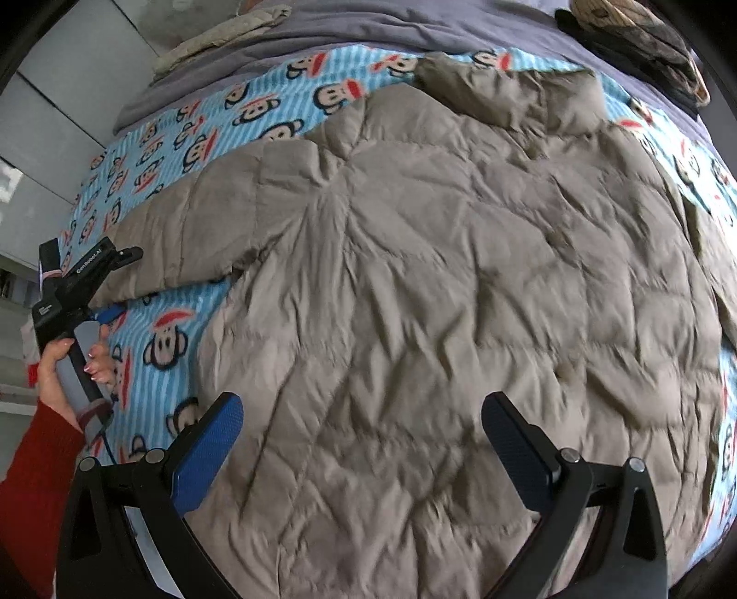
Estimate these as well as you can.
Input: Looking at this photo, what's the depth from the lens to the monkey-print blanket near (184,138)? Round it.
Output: approximately 0.35 metres
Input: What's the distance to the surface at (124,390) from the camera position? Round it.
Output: approximately 0.24 metres
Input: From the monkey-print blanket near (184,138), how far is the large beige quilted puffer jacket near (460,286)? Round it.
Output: approximately 0.51 metres
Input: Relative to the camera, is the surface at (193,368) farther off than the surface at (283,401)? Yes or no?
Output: yes
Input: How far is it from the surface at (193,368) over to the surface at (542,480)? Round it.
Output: approximately 0.27 metres
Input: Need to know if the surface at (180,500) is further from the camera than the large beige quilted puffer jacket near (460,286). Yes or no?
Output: no
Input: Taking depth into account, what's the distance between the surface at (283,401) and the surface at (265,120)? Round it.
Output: approximately 0.36 metres
